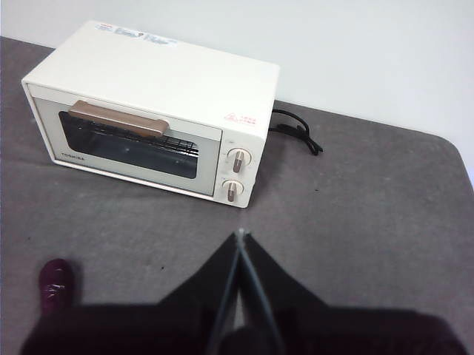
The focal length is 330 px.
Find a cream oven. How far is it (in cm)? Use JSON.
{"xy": [147, 109], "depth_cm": 47.9}
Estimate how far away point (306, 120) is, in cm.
88.2
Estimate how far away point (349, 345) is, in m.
0.053
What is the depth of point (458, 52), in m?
0.770
